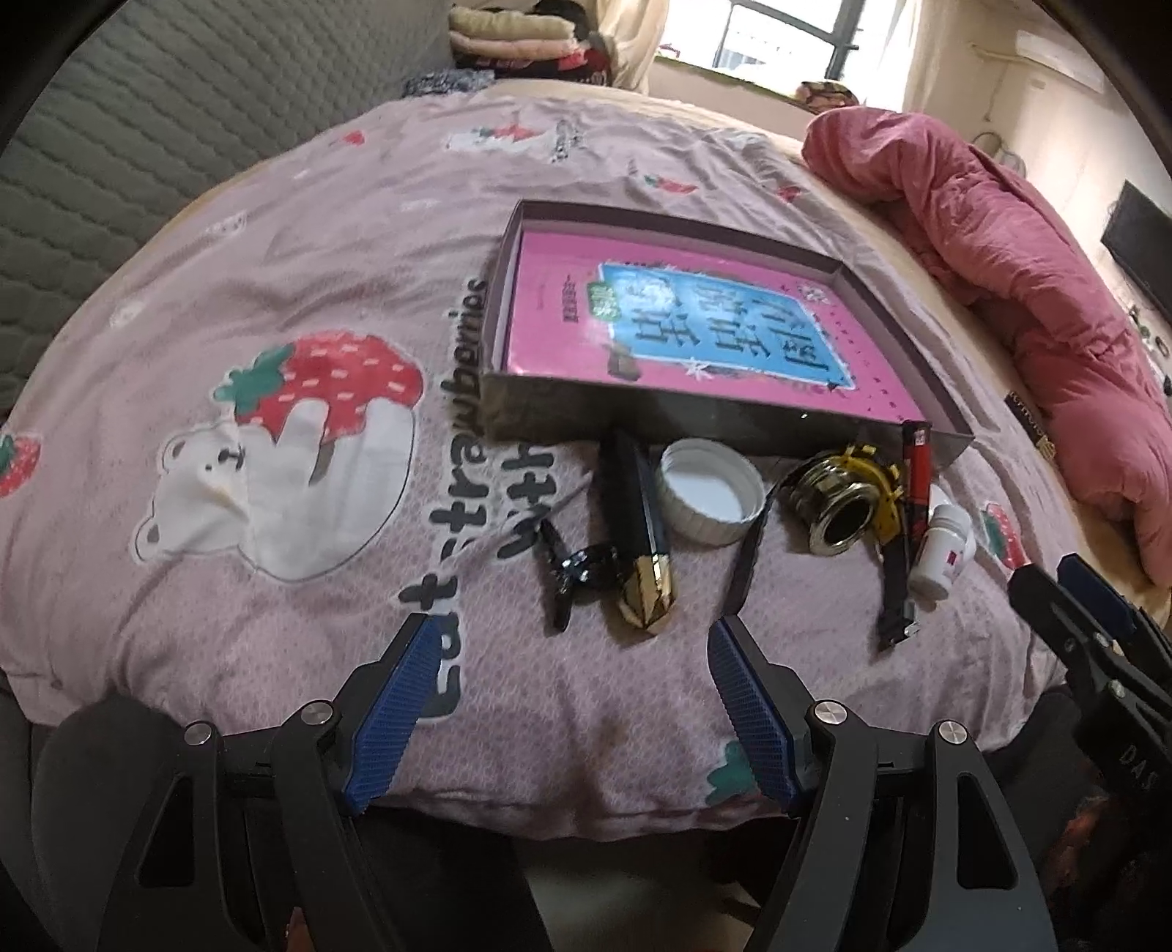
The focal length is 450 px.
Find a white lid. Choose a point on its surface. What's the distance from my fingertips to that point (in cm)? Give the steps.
Where the fingertips would meet: pixel (578, 620), depth ≈ 13.1 cm
White lid: pixel (707, 491), depth ≈ 19.7 cm
Forward = object depth - fingertip depth = 19.7 - 13.1 = 6.6 cm
Right of the fingertips ≈ 5.8 cm
Down from the fingertips ≈ -4.0 cm
Total distance = sqrt(forward^2 + right^2 + down^2) = sqrt(6.6^2 + 5.8^2 + (-4.0)^2) = 9.7 cm
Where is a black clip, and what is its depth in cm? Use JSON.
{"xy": [579, 568], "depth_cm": 16.8}
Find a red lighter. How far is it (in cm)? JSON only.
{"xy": [918, 469], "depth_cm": 18.9}
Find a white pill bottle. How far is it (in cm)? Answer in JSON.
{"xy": [946, 546], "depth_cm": 17.4}
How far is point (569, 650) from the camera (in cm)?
15.8
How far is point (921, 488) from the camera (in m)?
0.19
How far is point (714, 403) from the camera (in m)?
0.19
